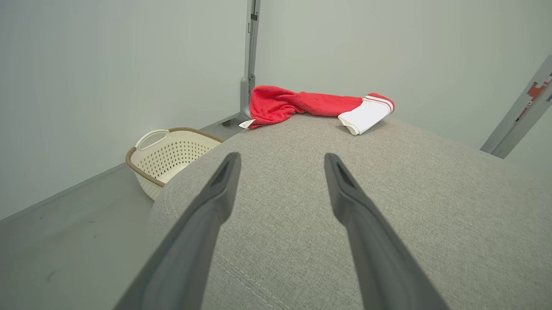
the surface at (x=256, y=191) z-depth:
26.7 cm
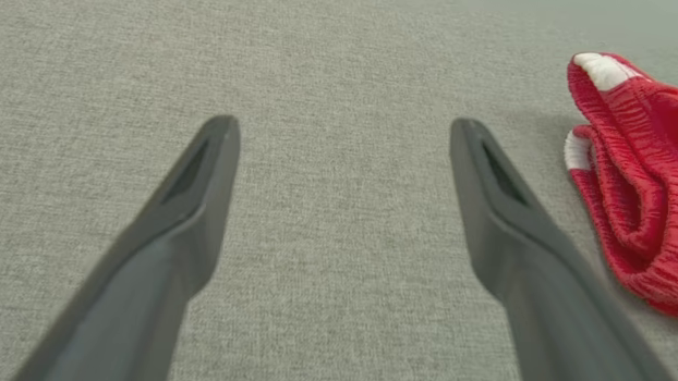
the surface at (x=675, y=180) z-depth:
22.0 cm
